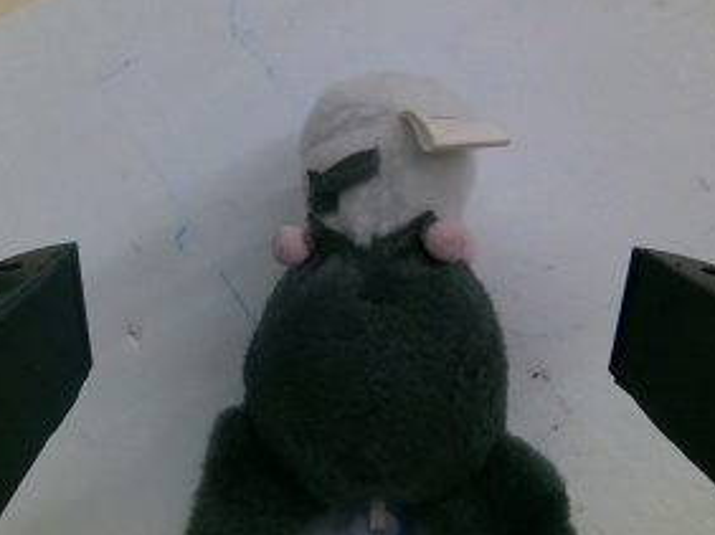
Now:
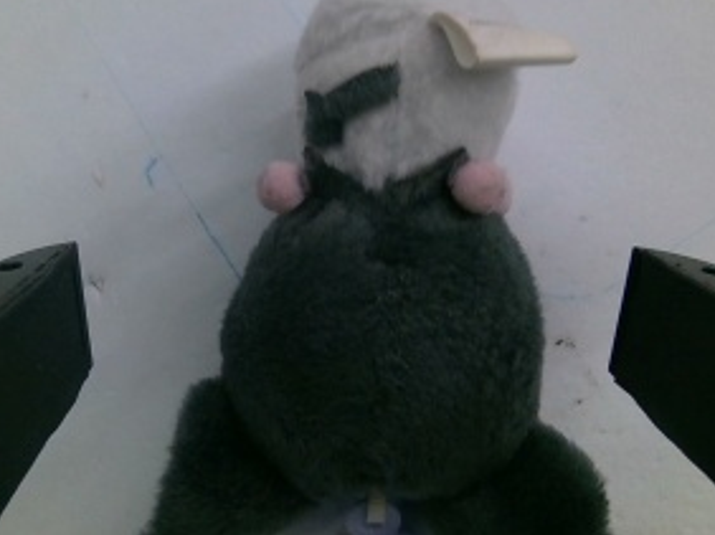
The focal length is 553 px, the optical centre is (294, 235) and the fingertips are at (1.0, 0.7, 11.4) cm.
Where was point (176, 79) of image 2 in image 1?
[201, 161]
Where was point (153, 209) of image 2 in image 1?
[183, 269]
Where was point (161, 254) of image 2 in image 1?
[190, 307]
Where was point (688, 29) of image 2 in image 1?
[627, 108]
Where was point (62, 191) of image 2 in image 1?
[105, 255]
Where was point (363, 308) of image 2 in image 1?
[356, 337]
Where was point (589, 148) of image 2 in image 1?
[550, 208]
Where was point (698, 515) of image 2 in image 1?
[669, 529]
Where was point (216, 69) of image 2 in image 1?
[234, 152]
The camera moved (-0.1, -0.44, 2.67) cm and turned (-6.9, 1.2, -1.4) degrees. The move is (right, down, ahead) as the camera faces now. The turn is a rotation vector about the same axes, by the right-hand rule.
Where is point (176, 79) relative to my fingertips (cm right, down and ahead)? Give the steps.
In image 1: (201, 161)
Lens distortion: small, but the parallax is too slight for a reliable depth
Depth by eye ~ 15.8 cm
Right of the camera = (x - centre x) * depth / focal length = (176 - 294) * 15.8 / 553 = -3.4 cm
Down from the camera = (y - centre y) * depth / focal length = (79 - 235) * 15.8 / 553 = -4.5 cm
Offset = (right, down, depth) - fingertips = (-3.4, -4.5, 15.8) - (1.0, 0.7, 11.4) = (-4.4, -5.2, 4.4) cm
If I closed now, would that point be between the fingertips? no
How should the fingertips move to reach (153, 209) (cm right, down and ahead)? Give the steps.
In image 1: (183, 269)
Lens distortion: small
Without the rotation = (183, 269) rotated by (6.9, -1.2, 1.4) degrees = (171, 199)
Parallax in x = 171 - 153 = 18 px
Pixels from centre = 171 - 294 = -123 px
Depth = (focal length * move right - pixels from centre * move ahead) / parallax = (553 * (-0.1) - (-123) * 2.67) / 18 = (-55.3 - (-328.41)) / 18 = 273.11 / 18 = 15.2 cm
Right of the camera = (x - centre x) * depth / focal length = (153 - 294) * 15.2 / 553 = -3.9 cm
Down from the camera = (y - centre y) * depth / focal length = (209 - 235) * 15.2 / 553 = -0.7 cm
Offset = (right, down, depth) - fingertips = (-3.9, -0.7, 15.2) - (1.0, 0.7, 11.4) = (-4.9, -1.4, 3.8) cm
If I closed now, would that point be between the fingertips? no
